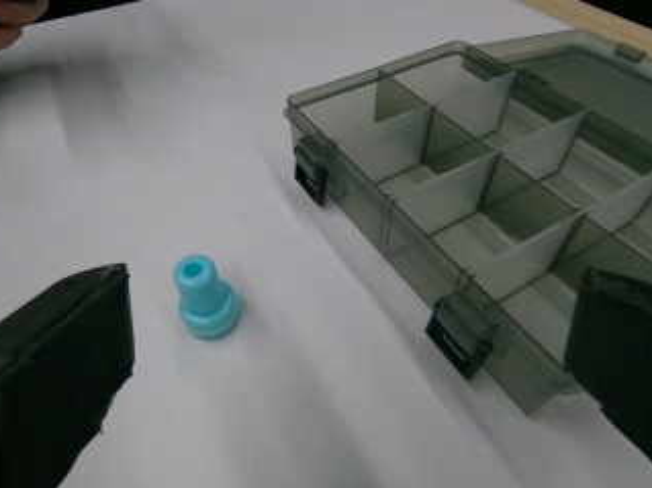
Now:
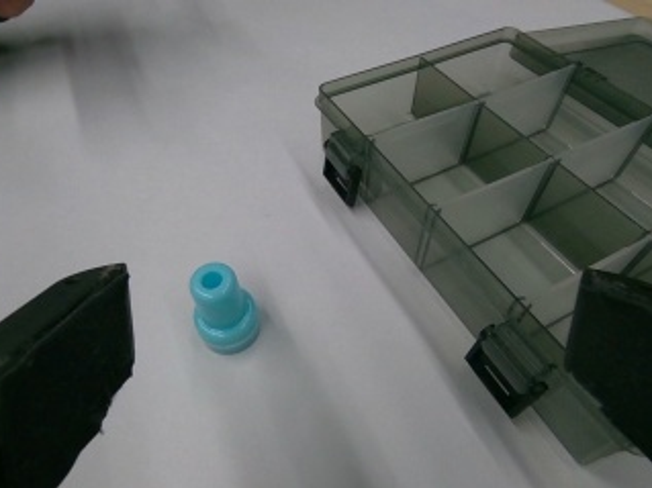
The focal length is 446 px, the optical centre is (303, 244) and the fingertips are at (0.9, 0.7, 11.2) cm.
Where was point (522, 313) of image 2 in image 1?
[467, 283]
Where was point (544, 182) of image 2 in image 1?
[490, 174]
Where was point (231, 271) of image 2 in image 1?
[210, 262]
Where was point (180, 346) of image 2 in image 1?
[167, 335]
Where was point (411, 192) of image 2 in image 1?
[372, 188]
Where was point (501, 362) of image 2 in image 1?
[454, 329]
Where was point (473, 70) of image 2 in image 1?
[427, 80]
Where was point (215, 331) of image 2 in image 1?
[198, 318]
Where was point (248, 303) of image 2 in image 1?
[228, 292]
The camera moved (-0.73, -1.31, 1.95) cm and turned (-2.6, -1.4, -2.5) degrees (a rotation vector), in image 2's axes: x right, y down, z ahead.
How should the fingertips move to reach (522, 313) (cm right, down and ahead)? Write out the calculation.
Match in image 1: (467, 283)
Lens distortion: small
Corrected for the turn = (467, 283) rotated by (2.6, 1.4, 2.5) degrees = (477, 270)
Parallax in x = 477 - 522 = -45 px
Pixels from centre = 477 - 303 = 174 px
Depth = (focal length × move right - pixels from centre × move ahead) / parallax = (446 × (-0.73) - 174 × 1.95) / (-45) = (-325.58 - 339.3) / (-45) = -664.88 / (-45) = 14.8 cm
Right of the camera = (x - centre x) × depth / focal length = (522 - 303) × 14.8 / 446 = 7.3 cm
Down from the camera = (y - centre y) × depth / focal length = (313 - 244) × 14.8 / 446 = 2.3 cm
From the fingertips = (right, down, depth) - fingertips = (7.3, 2.3, 14.8) - (0.9, 0.7, 11.2) = (6.4, 1.6, 3.6) cm
Is that point where the fingertips would close? no
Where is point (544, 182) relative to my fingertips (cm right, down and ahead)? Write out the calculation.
Match in image 1: (490, 174)
Lens distortion: small
Corrected for the turn = (490, 174) rotated by (2.6, 1.4, 2.5) degrees = (508, 161)
Parallax in x = 508 - 544 = -36 px
Pixels from centre = 508 - 303 = 205 px
Depth = (focal length × move right - pixels from centre × move ahead) / parallax = (446 × (-0.73) - 205 × 1.95) / (-36) = (-325.58 - 399.75) / (-36) = -725.33 / (-36) = 20.1 cm
Right of the camera = (x - centre x) × depth / focal length = (544 - 303) × 20.1 / 446 = 10.9 cm
Down from the camera = (y - centre y) × depth / focal length = (182 - 244) × 20.1 / 446 = -2.8 cm
From the fingertips = (right, down, depth) - fingertips = (10.9, -2.8, 20.1) - (0.9, 0.7, 11.2) = (10.0, -3.5, 8.9) cm
Is that point where the fingertips would close? no
